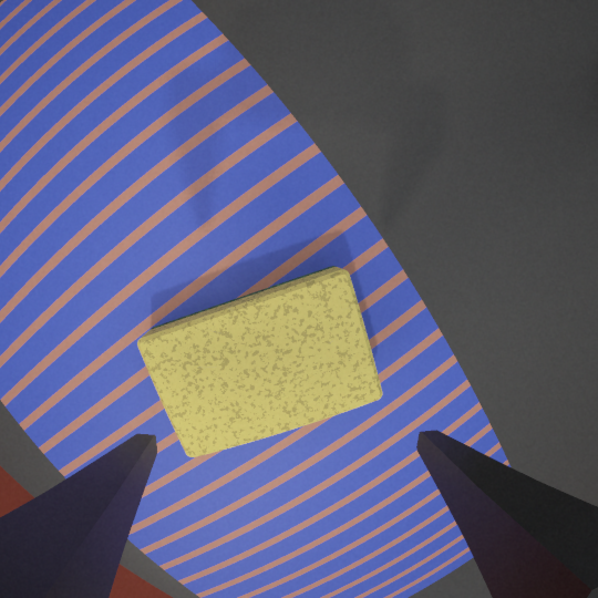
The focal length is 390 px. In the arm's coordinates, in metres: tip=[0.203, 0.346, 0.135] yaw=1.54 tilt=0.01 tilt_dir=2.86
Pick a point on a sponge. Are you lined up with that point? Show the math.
Sponge: at (263, 362)
Spot straight below the gripper: (279, 373)
Offset right in the picture ~ -0.008 m
Offset up in the picture ~ 0.005 m
Picture right, in the arm's axes = (cos(yaw), sin(yaw)) = (cos(1.54), sin(1.54)) = (0.031, 1.000)
Picture up, in the arm's axes = (-sin(yaw), cos(yaw)) = (-1.000, 0.031)
Move = offset right * picture right + offset up * picture up = -0.008 * (0.031, 1.000) + 0.005 * (-1.000, 0.031) = (-0.005, -0.008) m
Goal = tip + move = (0.203, 0.346) + (-0.005, -0.008) = (0.198, 0.338) m
Length of the move = sqrt((-0.005)**2 + (-0.008)**2) = 0.009 m
Lined up (within 0.02 m)? 0.009 < 0.02, so yes
